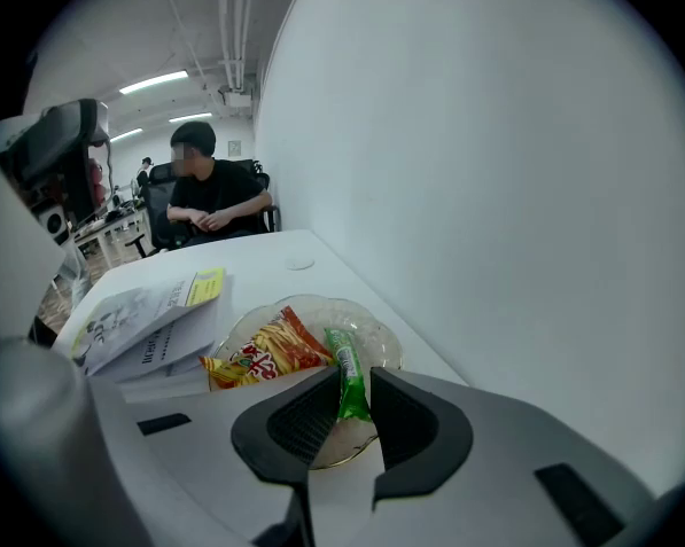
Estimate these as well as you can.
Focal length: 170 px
Point 371,329 vs the red pack at 264,350: is the first one farther from the camera?
=> Yep.
Estimate the distance from the camera to point 345,225. (Unit: centimeters) Digits only.
=> 31.2
quick check: point 384,212 or point 262,356 closer to cam?
=> point 262,356
Which object lies further away from the lens, point 505,233 or point 238,264?
=> point 238,264
Estimate the distance from the camera to point 347,231. (Unit: centimeters) Digits only.
=> 31.1
